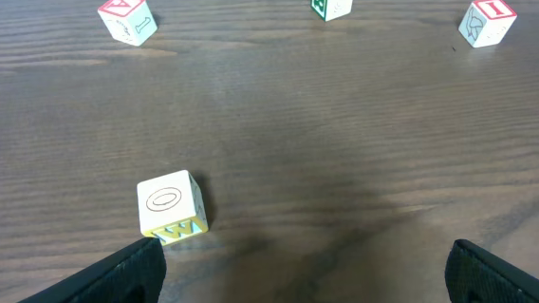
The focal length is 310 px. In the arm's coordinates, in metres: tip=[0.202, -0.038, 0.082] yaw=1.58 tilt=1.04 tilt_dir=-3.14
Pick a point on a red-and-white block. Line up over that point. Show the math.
Red-and-white block: at (124, 12)
Going straight down, the gripper lands at: (298, 297)
Offset right in the image ≈ -0.153 m
Offset up in the image ≈ 0.213 m
Image right, in the arm's axes = (cos(yaw), sin(yaw)) = (cos(1.58), sin(1.58)) = (-0.009, 1.000)
Image up, in the arm's axes = (-sin(yaw), cos(yaw)) = (-1.000, -0.009)
Move = offset right × image right + offset up × image up = -0.153 × (-0.009, 1.000) + 0.213 × (-1.000, -0.009) = (-0.212, -0.155) m
New position = tip + move = (0.202, -0.038) + (-0.212, -0.155) = (-0.010, -0.193) m
Length of the move = √((-0.212)² + (-0.155)²) = 0.263 m
Lined up to begin with (within 0.02 m)? 0.263 ≥ 0.02, so no
